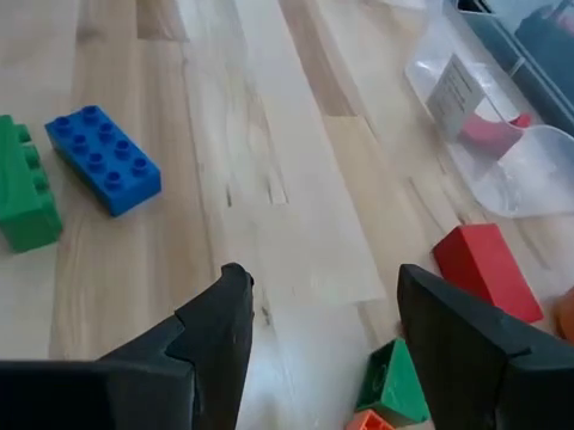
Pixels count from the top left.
After turning the image a quarter turn clockwise, would the red block at (x=478, y=268) sit below or above the blue block at (x=93, y=145)?
a: below
b: above
a
Suppose someone rolled the red block at (x=478, y=268) directly at the green block at (x=22, y=201). Would it head toward the left or right of the photo?
a: right
b: left
b
